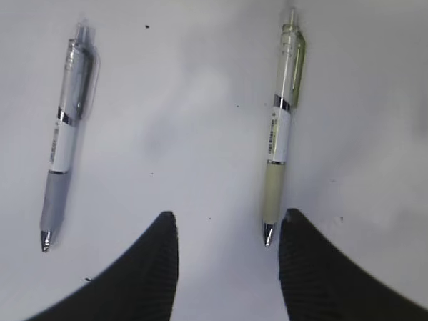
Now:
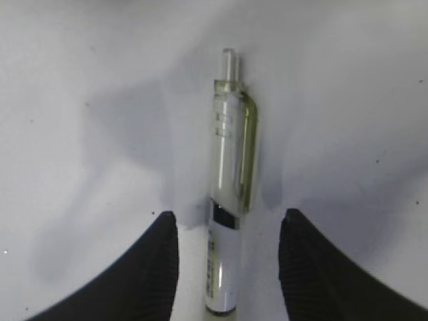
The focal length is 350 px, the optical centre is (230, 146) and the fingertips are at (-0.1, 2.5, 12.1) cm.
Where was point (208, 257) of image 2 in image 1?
[271, 130]
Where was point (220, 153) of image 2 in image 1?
[284, 66]
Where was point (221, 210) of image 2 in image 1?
[282, 99]
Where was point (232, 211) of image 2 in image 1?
[289, 101]
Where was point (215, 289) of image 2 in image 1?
[275, 147]
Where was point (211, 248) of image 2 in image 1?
[274, 123]
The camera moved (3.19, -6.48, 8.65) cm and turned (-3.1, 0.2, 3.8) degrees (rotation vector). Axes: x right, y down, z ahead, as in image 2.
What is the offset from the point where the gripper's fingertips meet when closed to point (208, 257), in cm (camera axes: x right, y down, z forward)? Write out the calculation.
Match in image 1: (271, 130)
Lens distortion: small
Without the rotation = (271, 130) rotated by (3.1, -0.2, -3.8) degrees = (268, 108)
Shift in y = 108 - 257 = -149 px
Pixels from centre = 108 - 146 = -38 px
Depth = (focal length * move down - pixels from centre * move ahead) / shift = (350 * (-6.48) - (-38) * 8.65) / (-149) = (-2268 - (-328.7)) / (-149) = -1939.3 / (-149) = 13.0 cm
Right of the camera = (x - centre x) * depth / focal length = (208 - 230) * 13.0 / 350 = -0.8 cm
Down from the camera = (y - centre y) * depth / focal length = (257 - 146) * 13.0 / 350 = 4.1 cm
From the fingertips = (right, down, depth) - fingertips = (-0.8, 4.1, 13.0) - (-0.1, 2.5, 12.1) = (-0.7, 1.6, 0.9) cm
If I closed now, would that point be between the fingertips? no
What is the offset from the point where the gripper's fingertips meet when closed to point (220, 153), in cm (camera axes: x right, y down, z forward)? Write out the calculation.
Match in image 1: (284, 66)
Lens distortion: small
Without the rotation = (284, 66) rotated by (3.1, -0.2, -3.8) degrees = (277, 42)
Shift in y = 42 - 153 = -111 px
Pixels from centre = 42 - 146 = -104 px
Depth = (focal length * move down - pixels from centre * move ahead) / shift = (350 * (-6.48) - (-104) * 8.65) / (-111) = (-2268 - (-899.6)) / (-111) = -1368.4 / (-111) = 12.3 cm
Right of the camera = (x - centre x) * depth / focal length = (220 - 230) * 12.3 / 350 = -0.4 cm
Down from the camera = (y - centre y) * depth / focal length = (153 - 146) * 12.3 / 350 = 0.2 cm
From the fingertips = (right, down, depth) - fingertips = (-0.4, 0.2, 12.3) - (-0.1, 2.5, 12.1) = (-0.3, -2.3, 0.2) cm
If I closed now, would that point be between the fingertips? no
